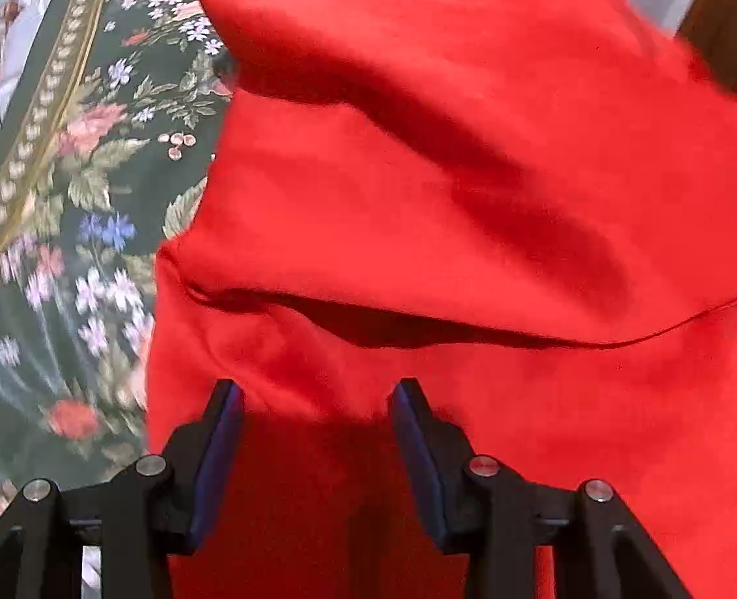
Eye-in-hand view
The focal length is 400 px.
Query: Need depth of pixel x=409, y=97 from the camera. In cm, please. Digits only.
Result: 13.7
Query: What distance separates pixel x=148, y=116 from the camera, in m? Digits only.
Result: 0.177
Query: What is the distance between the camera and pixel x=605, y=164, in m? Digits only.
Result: 0.143
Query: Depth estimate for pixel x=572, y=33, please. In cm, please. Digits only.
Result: 16.6
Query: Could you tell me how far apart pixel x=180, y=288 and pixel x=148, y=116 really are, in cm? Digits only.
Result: 11.8
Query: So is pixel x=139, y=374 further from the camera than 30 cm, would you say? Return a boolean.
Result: false
